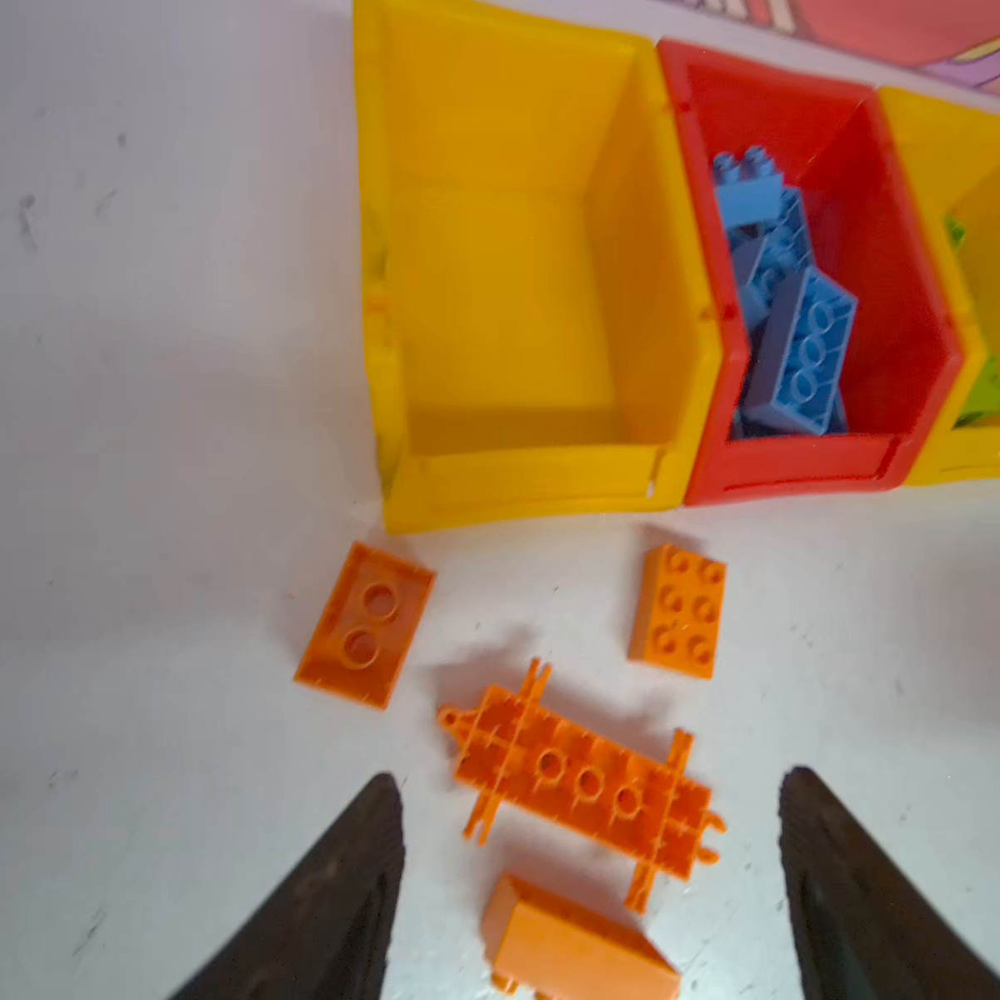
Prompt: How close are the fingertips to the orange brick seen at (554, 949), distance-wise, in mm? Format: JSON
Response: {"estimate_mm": 123}

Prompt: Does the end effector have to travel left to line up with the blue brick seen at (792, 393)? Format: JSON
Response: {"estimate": false}

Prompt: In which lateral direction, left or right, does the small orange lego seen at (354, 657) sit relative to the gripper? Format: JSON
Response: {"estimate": "left"}

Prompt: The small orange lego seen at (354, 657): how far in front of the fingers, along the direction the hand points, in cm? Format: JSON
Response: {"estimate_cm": 9.0}

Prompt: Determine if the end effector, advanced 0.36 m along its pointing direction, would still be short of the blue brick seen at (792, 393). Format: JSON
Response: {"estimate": false}

